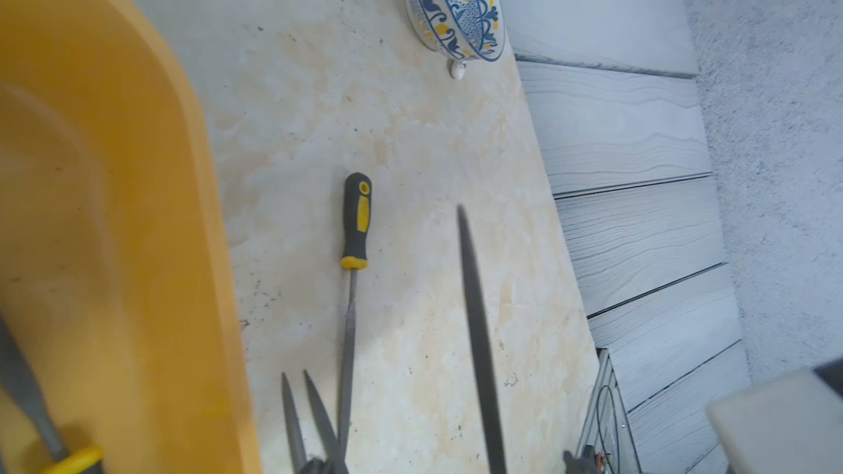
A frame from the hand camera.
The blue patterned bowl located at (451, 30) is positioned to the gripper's right.
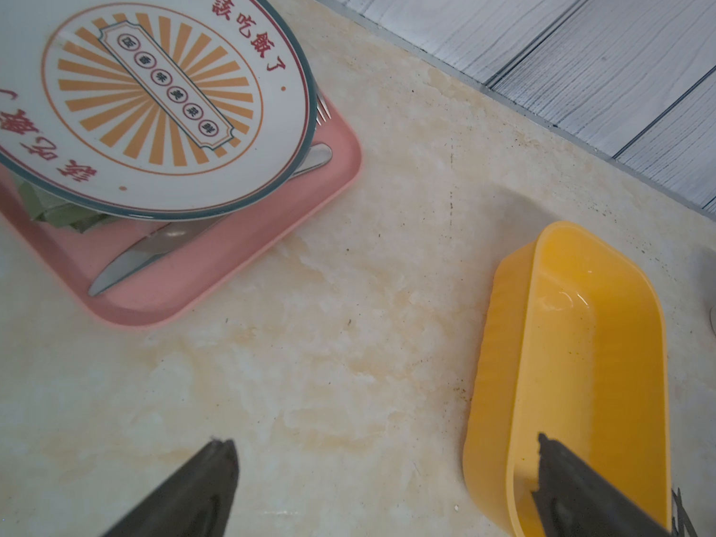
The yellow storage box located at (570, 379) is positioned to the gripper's right.
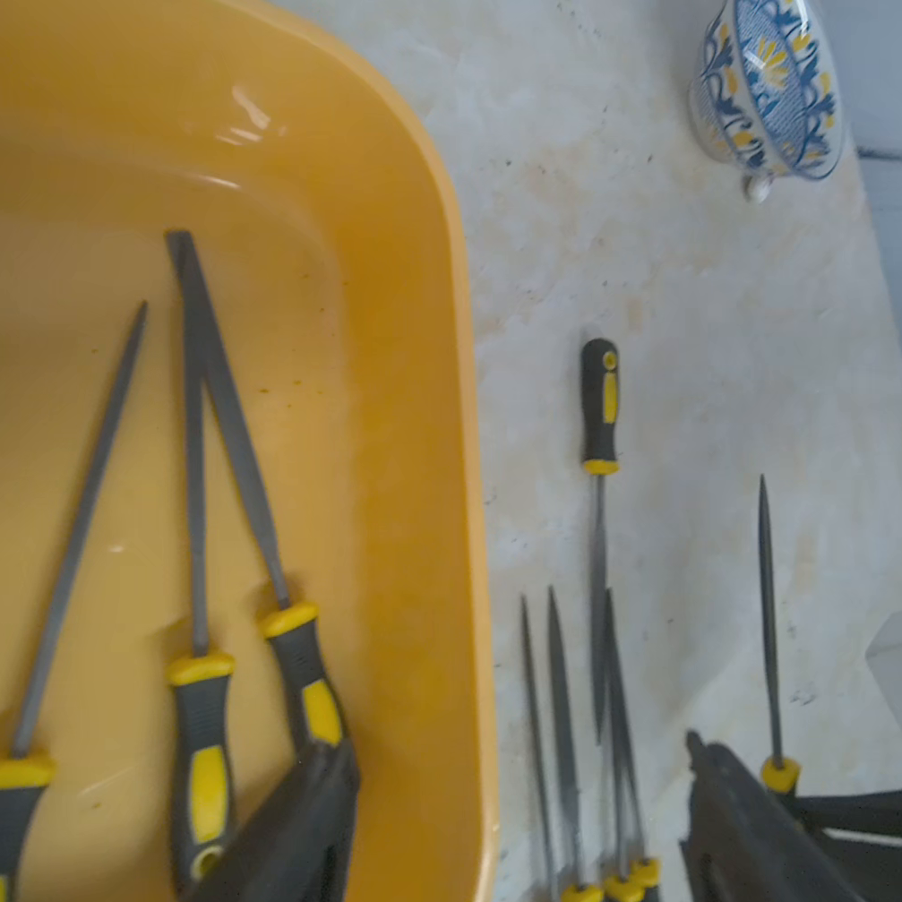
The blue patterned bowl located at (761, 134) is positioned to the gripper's right.
